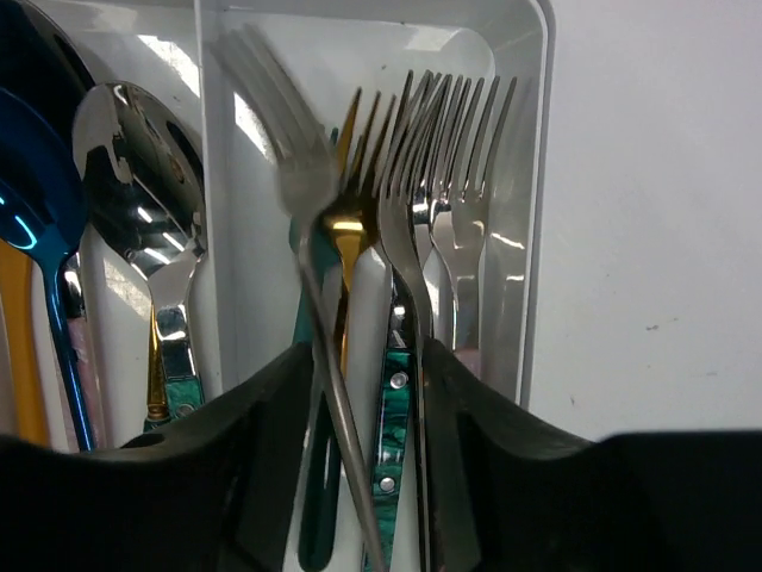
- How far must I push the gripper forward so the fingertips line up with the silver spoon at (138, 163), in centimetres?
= 3.7
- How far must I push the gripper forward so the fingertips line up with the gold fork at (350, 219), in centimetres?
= 4.7
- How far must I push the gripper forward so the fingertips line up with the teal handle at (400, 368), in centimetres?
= 1.3
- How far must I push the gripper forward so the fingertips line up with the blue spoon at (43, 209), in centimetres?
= 2.6
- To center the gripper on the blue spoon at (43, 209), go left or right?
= left
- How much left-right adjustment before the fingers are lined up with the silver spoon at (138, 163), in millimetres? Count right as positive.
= -67
